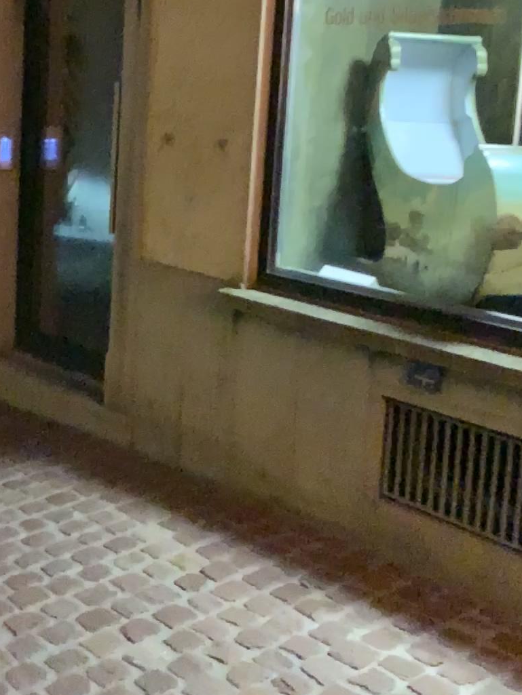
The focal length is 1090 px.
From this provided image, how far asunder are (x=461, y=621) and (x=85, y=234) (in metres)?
2.67

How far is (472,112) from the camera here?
3.16 metres

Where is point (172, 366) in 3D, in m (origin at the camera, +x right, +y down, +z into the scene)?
(-0.32, 0.07, 3.89)

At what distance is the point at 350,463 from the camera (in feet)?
11.0

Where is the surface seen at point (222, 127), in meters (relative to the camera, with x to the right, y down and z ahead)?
(-0.12, -0.73, 3.57)

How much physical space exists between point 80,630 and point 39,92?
283cm

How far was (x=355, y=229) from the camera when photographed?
3.93 m

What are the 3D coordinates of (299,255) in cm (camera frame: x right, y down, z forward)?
(13, -32, 380)

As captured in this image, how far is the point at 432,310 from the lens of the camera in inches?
127

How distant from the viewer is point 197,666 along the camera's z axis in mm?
2604

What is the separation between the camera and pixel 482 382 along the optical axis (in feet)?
9.85

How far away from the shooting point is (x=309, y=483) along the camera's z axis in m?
3.47

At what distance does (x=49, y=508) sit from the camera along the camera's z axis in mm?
3478

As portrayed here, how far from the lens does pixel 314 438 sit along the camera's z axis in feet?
11.3
